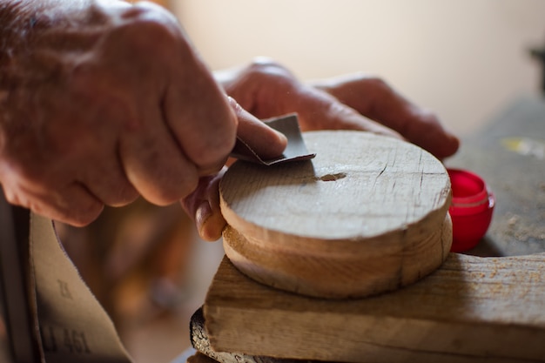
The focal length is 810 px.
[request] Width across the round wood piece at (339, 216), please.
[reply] approx. 90mm
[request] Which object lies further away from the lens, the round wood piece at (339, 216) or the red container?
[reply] the red container
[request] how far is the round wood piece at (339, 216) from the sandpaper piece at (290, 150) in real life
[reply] approx. 63mm
